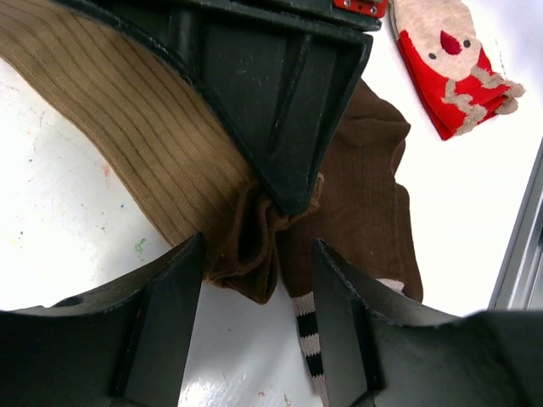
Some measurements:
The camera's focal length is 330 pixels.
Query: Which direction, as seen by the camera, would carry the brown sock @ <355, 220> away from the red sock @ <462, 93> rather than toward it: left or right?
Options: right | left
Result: left
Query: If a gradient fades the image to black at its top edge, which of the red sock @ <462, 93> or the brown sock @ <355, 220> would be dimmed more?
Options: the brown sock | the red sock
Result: the red sock
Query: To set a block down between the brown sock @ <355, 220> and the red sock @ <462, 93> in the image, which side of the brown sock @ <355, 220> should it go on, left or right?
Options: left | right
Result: right
